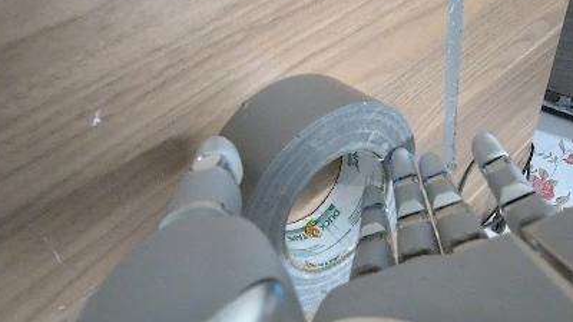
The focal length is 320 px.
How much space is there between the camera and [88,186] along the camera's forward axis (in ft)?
0.542

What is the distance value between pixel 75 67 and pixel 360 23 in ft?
0.495

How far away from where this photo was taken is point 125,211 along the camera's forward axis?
0.179 m

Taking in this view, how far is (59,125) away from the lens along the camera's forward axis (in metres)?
0.151

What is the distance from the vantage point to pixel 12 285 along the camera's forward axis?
16.7 centimetres

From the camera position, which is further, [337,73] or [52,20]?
[337,73]

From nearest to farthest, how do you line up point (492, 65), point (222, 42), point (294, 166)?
1. point (294, 166)
2. point (222, 42)
3. point (492, 65)

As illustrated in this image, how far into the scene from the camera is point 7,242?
0.522 feet

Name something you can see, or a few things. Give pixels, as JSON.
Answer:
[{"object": "duct tape roll", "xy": [320, 175]}]

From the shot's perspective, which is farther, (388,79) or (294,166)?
(388,79)

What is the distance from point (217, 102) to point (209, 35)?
0.101 ft

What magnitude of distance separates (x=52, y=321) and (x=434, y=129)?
1.010 feet

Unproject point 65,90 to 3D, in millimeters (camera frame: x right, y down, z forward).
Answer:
(-86, -25, 147)

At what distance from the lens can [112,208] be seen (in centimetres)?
17.5

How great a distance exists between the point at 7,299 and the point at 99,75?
106 mm

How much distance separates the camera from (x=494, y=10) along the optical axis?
0.273m

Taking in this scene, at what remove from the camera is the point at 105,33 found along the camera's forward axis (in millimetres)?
145

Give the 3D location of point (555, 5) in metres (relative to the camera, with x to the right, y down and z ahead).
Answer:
(0.312, -0.168, 0.329)
